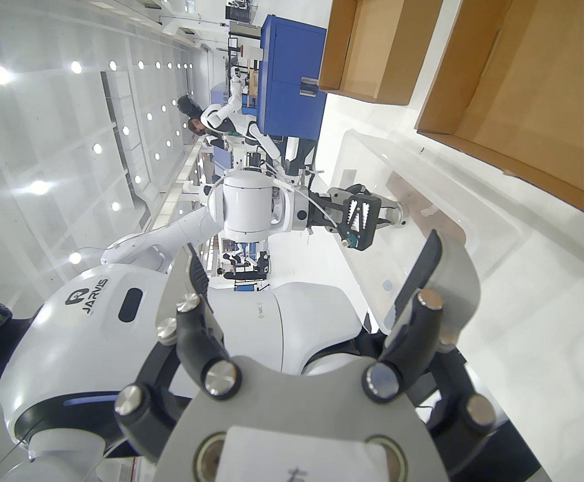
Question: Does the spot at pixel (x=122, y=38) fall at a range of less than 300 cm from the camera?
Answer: no

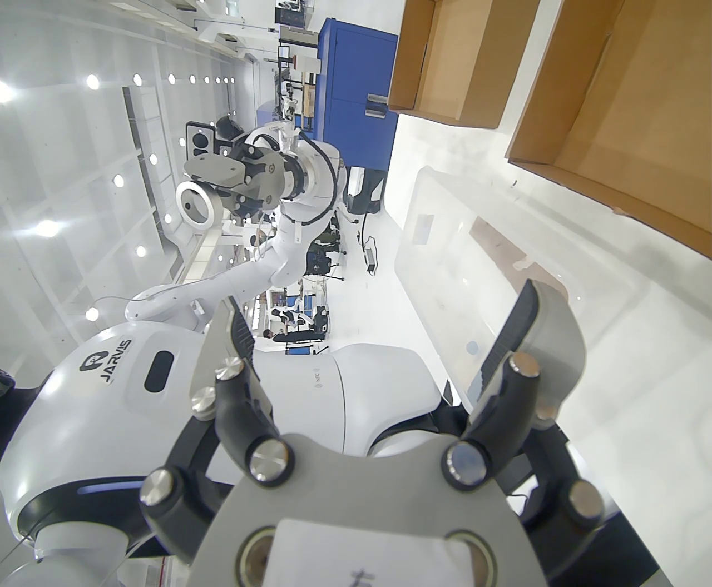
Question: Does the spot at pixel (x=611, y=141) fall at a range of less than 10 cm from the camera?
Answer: no

